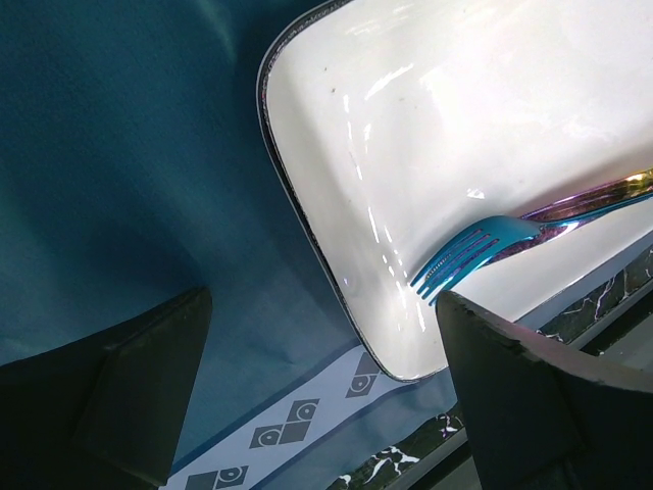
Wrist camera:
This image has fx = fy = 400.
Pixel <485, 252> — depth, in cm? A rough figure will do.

17 centimeters

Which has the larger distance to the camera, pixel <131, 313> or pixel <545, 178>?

pixel <545, 178>

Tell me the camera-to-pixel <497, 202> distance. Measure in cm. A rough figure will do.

18 centimeters

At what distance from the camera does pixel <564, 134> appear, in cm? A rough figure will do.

18 centimeters

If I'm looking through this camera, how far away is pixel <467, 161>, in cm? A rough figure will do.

16 centimeters

